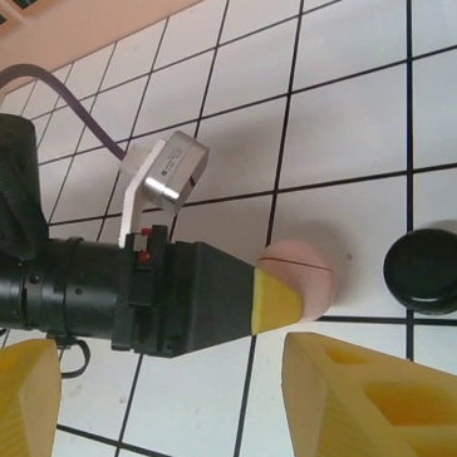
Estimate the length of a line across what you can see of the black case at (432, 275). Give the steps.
True size ≈ 4.8 cm
Edge pixels: (432, 227), (432, 314)
Apparent size = 314 - 227 = 87 px
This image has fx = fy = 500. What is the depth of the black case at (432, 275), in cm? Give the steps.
Depth = focal length × true size / apparent size = 500 × 4.8 / 87 = 27.6 cm
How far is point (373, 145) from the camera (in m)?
0.356
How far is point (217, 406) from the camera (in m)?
0.330
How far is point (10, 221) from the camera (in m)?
0.257
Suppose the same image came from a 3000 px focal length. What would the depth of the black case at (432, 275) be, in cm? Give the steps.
Depth = focal length × true size / apparent size = 3000 × 4.8 / 87 = 165.5 cm
